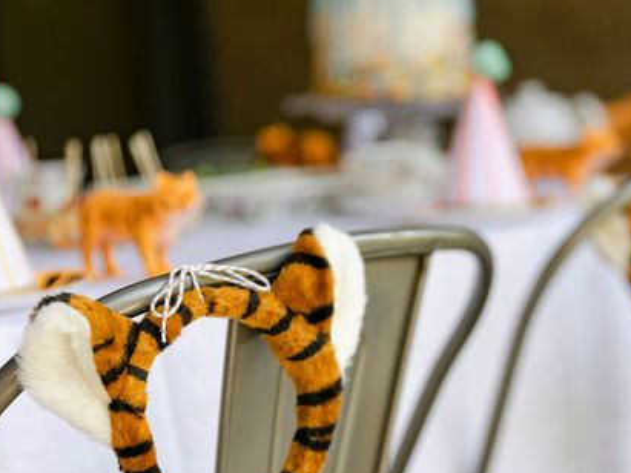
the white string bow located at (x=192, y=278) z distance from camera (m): 1.4
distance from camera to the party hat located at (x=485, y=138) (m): 2.2
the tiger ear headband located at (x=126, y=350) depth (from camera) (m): 1.3
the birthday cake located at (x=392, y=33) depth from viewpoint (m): 2.7
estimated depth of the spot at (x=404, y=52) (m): 2.7
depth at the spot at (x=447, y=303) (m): 1.9
